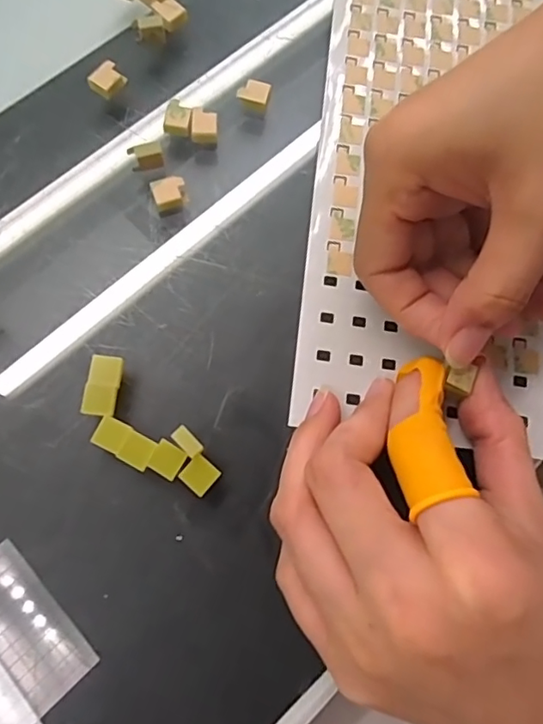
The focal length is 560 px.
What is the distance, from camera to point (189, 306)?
0.20 meters

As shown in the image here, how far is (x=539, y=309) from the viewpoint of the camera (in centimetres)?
19.4

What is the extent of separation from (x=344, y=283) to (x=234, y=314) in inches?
1.70

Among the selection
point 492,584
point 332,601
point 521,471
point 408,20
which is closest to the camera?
point 492,584

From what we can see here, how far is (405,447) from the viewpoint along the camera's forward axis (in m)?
0.17

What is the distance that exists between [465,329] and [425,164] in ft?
0.17

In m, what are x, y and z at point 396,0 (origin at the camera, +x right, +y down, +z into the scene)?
(0.056, -0.162, 0.244)

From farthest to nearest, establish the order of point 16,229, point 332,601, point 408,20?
1. point 16,229
2. point 408,20
3. point 332,601

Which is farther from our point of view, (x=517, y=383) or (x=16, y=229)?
(x=16, y=229)

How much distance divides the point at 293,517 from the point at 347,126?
15.7 centimetres

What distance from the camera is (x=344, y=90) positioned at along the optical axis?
0.758 ft

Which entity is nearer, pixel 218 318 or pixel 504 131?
pixel 504 131

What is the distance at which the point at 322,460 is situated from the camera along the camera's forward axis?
0.531 feet

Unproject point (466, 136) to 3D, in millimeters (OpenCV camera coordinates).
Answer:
(54, -62, 153)

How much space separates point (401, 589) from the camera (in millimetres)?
146

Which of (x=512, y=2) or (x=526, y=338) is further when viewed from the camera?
(x=512, y=2)

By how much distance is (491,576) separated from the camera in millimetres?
139

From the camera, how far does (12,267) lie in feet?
2.93

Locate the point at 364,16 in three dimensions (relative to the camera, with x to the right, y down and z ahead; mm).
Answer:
(41, -153, 241)

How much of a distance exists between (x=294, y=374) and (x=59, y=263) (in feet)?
2.70

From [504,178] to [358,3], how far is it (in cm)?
14.2

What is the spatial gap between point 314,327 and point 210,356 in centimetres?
3.9

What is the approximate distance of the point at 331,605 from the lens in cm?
16.0
